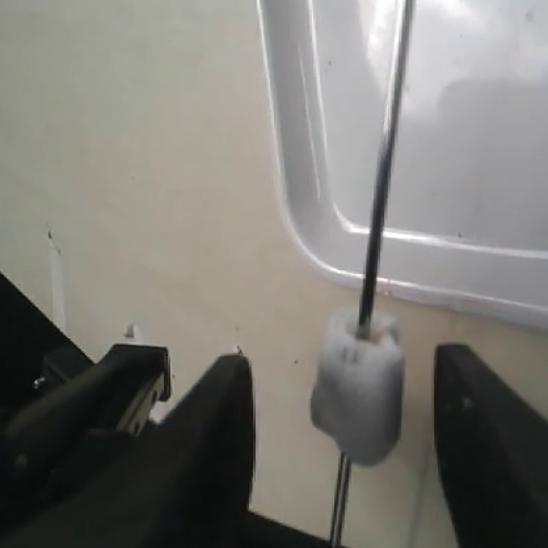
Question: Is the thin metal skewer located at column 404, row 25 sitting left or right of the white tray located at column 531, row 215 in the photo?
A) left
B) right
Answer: A)

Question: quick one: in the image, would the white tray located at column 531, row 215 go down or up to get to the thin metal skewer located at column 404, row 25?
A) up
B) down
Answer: A)

